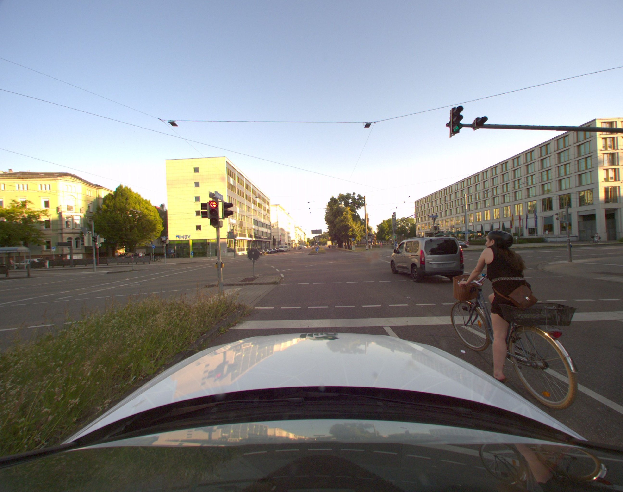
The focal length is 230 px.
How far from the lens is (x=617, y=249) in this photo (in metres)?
20.2

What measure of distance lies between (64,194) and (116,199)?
911cm

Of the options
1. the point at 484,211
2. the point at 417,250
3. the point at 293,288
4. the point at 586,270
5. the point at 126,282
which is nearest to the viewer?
the point at 293,288

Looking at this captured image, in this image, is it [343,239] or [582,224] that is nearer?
[582,224]

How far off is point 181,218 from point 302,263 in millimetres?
45425

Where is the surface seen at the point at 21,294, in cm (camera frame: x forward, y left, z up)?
(1144, 1443, -242)

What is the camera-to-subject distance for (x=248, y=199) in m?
71.6

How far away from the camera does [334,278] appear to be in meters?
11.1

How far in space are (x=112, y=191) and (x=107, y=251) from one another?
1398cm

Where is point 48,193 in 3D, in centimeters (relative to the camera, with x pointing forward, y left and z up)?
(4371, 5018, 953)

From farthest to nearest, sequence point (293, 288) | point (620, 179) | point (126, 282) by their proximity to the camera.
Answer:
point (620, 179)
point (126, 282)
point (293, 288)

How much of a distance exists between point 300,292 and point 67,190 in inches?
2416

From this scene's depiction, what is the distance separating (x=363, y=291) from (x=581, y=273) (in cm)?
1103

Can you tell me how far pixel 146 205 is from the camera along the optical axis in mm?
49564

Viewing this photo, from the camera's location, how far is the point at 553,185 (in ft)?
172

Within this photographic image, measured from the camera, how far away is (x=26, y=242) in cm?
4037

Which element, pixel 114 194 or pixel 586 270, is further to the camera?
pixel 114 194

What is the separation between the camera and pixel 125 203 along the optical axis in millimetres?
46366

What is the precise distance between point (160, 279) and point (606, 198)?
7173 centimetres

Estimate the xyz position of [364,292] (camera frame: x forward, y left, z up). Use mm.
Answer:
(7720, -1624, -1569)

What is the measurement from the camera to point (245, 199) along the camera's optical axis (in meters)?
68.3

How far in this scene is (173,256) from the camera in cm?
4874

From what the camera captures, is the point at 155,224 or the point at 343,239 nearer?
the point at 155,224
